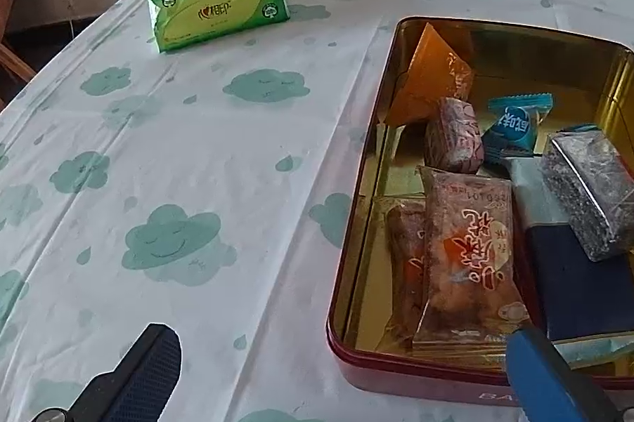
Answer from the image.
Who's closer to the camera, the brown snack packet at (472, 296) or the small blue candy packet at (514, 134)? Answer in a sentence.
Of the two, the brown snack packet at (472, 296) and the small blue candy packet at (514, 134), the one nearest the camera is the brown snack packet.
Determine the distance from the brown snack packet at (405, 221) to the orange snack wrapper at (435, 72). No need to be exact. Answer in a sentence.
The segment joining the brown snack packet at (405, 221) and the orange snack wrapper at (435, 72) has a length of 103 mm.
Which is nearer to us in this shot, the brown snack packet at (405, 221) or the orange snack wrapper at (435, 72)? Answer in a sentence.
Looking at the brown snack packet at (405, 221) and the orange snack wrapper at (435, 72), the camera sits closer to the brown snack packet.
